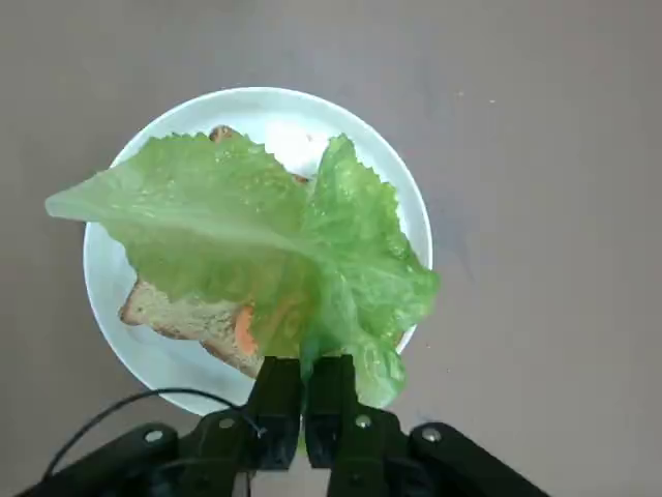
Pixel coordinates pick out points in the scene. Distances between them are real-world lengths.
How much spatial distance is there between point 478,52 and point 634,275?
18.7 cm

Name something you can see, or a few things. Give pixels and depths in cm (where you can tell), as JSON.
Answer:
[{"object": "tan bread slice", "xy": [171, 316], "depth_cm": 21.2}, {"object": "small white plate", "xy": [107, 305], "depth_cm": 20.7}, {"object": "green lettuce leaf", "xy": [260, 242]}]

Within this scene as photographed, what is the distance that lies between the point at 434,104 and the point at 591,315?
0.18 m

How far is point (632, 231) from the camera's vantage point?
0.883 ft

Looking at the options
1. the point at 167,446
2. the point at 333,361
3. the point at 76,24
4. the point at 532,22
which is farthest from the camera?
the point at 532,22

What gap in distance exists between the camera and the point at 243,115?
20.6cm

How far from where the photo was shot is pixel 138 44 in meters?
0.20

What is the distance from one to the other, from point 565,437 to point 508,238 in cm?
16.0

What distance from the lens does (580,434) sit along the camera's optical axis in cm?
29.2

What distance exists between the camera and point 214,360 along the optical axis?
0.761ft

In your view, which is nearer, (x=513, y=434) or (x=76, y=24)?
(x=76, y=24)

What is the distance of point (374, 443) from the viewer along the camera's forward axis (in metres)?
0.09

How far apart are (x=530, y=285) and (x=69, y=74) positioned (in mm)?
294

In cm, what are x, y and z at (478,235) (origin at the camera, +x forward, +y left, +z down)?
(25.2, -9.1, -1.1)

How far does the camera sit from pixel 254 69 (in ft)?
0.71

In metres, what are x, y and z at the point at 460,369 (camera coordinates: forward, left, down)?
(0.267, -0.085, 0.078)

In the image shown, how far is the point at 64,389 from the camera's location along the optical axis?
0.23 metres

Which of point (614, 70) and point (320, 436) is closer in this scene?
point (320, 436)
